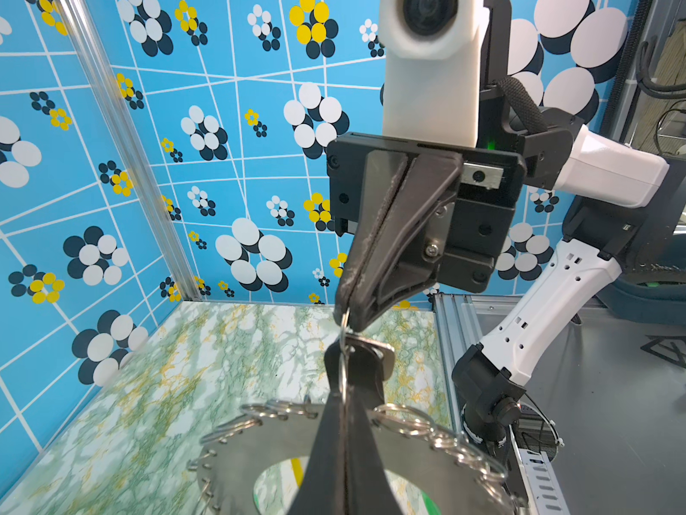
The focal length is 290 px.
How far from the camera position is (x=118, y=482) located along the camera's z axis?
48.0cm

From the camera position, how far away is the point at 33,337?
528mm

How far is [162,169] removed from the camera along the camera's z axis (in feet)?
2.312

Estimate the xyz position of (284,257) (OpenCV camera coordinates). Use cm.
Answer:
(-16.0, -0.3, 79.0)

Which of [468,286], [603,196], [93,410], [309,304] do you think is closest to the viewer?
[468,286]

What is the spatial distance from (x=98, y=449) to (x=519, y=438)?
71.4cm

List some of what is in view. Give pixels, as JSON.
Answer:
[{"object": "key", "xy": [372, 352]}]

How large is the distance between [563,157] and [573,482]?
0.454 metres

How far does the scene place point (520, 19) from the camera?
46.5cm

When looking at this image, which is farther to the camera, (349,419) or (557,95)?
(557,95)

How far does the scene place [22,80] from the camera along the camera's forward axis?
0.478 meters

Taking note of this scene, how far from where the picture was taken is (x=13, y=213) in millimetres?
486

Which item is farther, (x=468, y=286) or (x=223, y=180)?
(x=223, y=180)

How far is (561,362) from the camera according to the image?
1.893 feet

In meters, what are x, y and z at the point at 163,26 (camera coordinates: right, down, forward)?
(-0.356, -0.427, 0.540)

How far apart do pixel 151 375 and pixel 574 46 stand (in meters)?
1.015

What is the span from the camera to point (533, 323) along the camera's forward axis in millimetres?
404

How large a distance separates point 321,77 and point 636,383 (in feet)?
2.588
